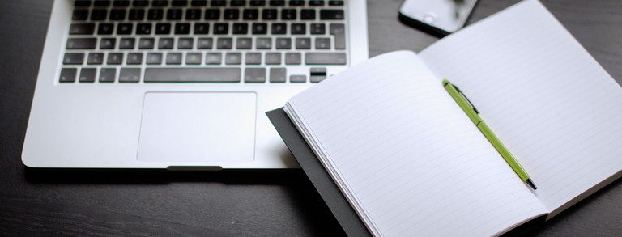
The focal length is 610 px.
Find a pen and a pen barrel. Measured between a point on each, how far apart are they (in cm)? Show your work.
Pen: at (487, 131), depth ≈ 52.9 cm
Pen barrel: at (503, 150), depth ≈ 52.0 cm
Difference in the image plane ≈ 2.0 cm
Depth difference = 52.9 - 52.0 = 0.9 cm
Distance = sqrt(difference in the image plane^2 + depth difference^2) = sqrt(2.0^2 + 0.9^2) = 2.2 cm
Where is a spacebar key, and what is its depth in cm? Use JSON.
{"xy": [192, 74], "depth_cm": 57.5}
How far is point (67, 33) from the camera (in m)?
0.59
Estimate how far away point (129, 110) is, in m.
0.56
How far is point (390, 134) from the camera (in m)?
0.51
